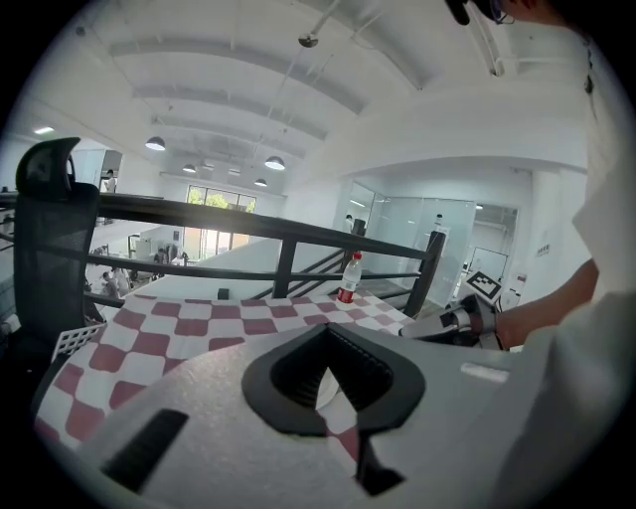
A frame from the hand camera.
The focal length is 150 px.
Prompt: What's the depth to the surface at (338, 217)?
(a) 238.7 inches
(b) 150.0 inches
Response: (b) 150.0 inches

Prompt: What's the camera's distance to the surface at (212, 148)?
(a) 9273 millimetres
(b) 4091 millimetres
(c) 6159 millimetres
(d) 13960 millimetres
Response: (b) 4091 millimetres

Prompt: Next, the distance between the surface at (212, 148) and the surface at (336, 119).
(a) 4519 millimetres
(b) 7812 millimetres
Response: (a) 4519 millimetres

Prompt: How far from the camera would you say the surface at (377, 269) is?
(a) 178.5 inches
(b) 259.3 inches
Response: (a) 178.5 inches

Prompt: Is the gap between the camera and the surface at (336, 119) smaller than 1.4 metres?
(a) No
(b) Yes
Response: (a) No

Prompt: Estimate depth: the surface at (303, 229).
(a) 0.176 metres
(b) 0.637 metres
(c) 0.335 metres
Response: (b) 0.637 metres

